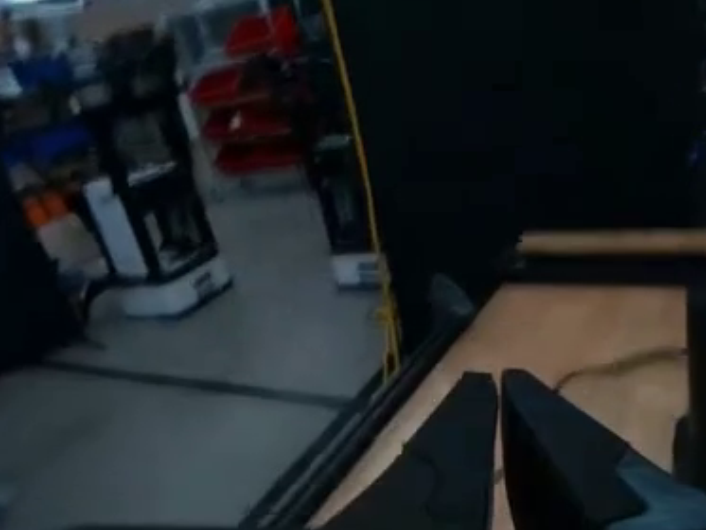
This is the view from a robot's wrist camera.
<question>What depth does the camera see the point at x=80, y=205 at? Tell me briefly.</question>
<answer>Around 3.53 metres.</answer>
<question>Say which is more distant from the camera: the point at x=154, y=76 or the point at x=353, y=489. Answer in a sentence.</question>
<answer>The farther one is the point at x=154, y=76.</answer>
<question>Please report how much more distance separates the camera from the point at x=318, y=112 than from the point at x=676, y=6. Tell me briefly.</question>
<answer>Approximately 1.89 metres.</answer>
